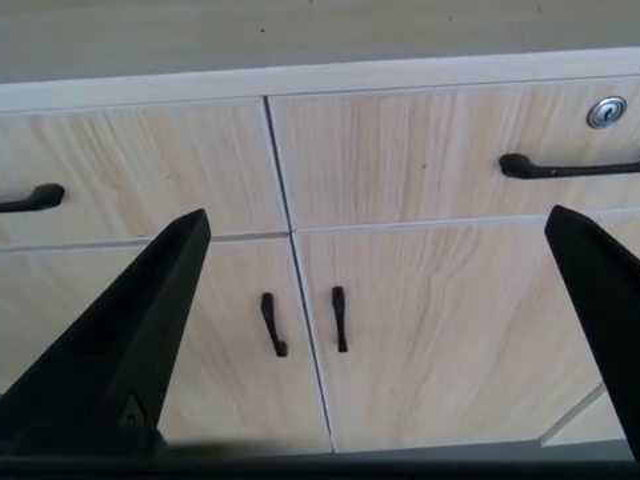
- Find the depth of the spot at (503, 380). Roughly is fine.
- 67 centimeters
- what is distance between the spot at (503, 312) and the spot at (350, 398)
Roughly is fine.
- 30 centimeters
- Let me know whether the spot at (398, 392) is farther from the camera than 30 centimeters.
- yes
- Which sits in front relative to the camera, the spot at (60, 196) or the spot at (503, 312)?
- the spot at (60, 196)
